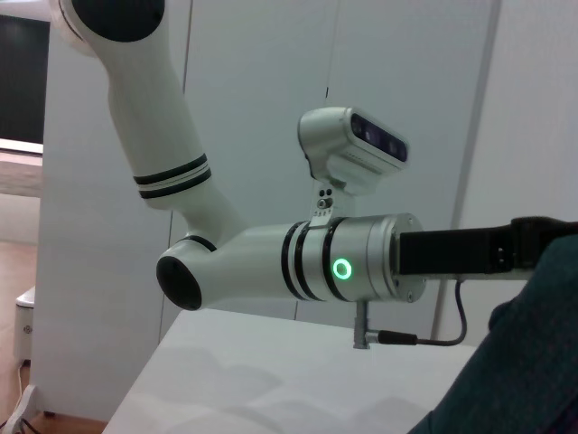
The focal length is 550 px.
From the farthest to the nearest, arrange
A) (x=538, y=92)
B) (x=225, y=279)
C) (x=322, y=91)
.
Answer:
(x=322, y=91) > (x=538, y=92) > (x=225, y=279)

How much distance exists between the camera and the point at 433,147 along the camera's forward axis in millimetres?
1275

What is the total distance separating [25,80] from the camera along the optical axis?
2.262m

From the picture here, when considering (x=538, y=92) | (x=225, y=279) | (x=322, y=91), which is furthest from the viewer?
(x=322, y=91)

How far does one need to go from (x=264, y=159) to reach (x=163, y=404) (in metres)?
0.877

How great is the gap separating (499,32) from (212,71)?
0.652m

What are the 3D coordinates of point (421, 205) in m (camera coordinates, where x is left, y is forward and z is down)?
(-0.300, 1.298, -0.031)

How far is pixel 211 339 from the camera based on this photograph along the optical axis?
664 millimetres

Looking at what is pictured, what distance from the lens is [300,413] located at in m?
0.524

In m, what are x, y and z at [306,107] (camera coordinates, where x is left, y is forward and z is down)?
(-0.028, 1.293, -0.264)

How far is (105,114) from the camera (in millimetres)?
1377

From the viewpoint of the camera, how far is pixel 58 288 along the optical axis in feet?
4.862

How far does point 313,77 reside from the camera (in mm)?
1282

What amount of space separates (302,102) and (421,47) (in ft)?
0.971

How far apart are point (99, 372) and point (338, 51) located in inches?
41.41

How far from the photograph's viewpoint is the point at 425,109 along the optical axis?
1.266 metres

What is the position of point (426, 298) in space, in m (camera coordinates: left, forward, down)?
(-0.321, 1.335, 0.194)

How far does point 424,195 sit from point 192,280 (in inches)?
35.26

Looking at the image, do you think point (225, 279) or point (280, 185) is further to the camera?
point (280, 185)

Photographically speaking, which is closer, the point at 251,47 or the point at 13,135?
the point at 251,47

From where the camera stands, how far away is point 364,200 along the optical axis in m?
1.310

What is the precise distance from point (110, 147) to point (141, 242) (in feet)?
0.829

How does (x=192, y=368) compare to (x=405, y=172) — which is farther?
(x=405, y=172)
